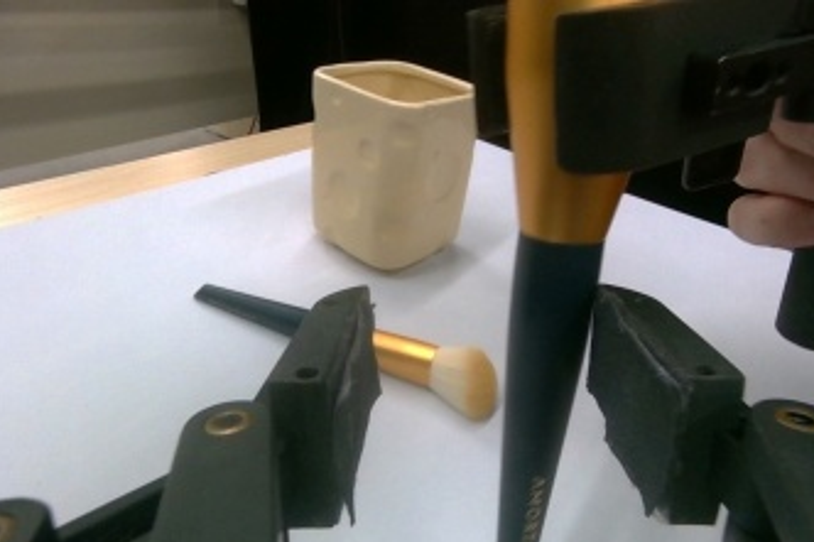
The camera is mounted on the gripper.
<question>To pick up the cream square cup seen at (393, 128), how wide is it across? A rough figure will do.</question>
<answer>10 centimetres, roughly.</answer>
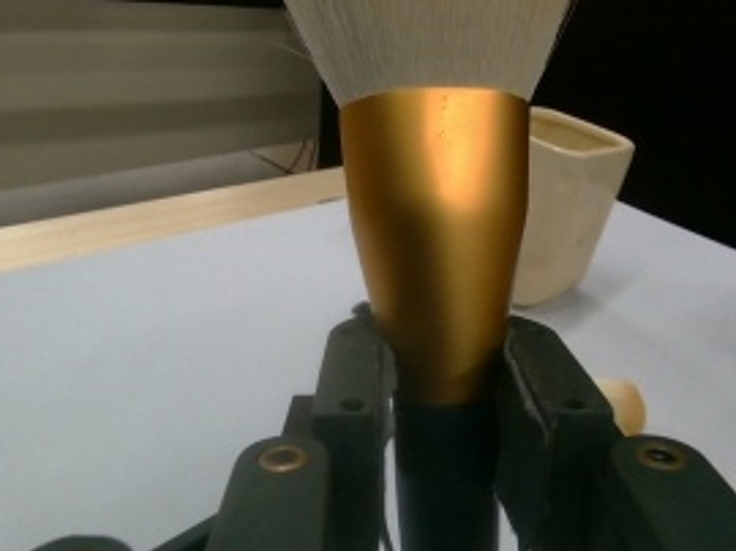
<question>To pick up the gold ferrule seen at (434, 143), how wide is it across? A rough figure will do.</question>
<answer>2 centimetres, roughly.</answer>
